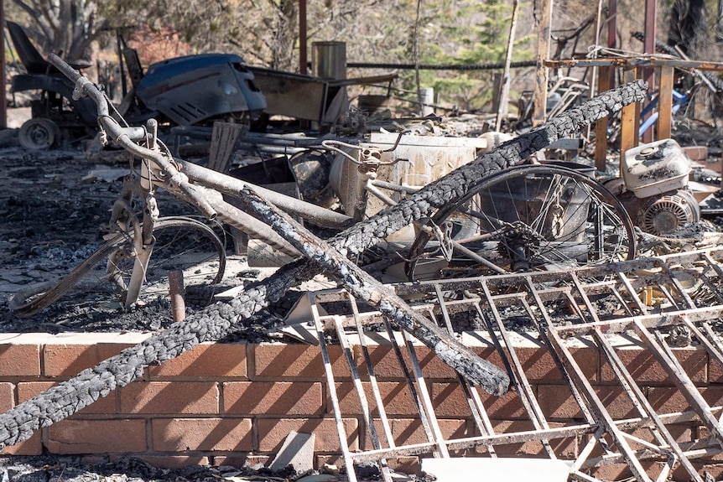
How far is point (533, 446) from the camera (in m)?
3.180
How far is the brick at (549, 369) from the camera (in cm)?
312.5
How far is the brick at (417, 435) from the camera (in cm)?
318.8
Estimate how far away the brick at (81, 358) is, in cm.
313.7
